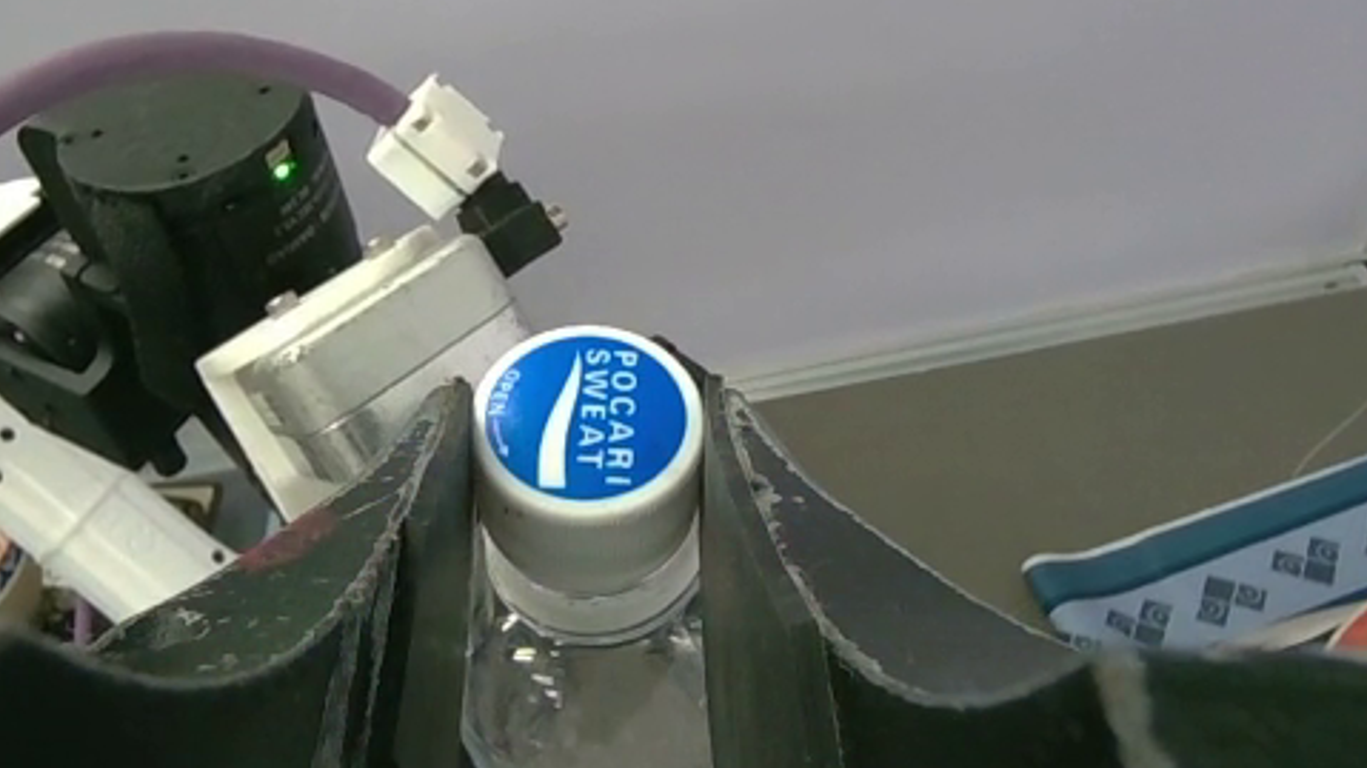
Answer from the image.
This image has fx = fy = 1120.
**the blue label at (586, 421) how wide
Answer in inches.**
0.9 in.

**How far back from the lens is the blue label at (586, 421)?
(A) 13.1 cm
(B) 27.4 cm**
(A) 13.1 cm

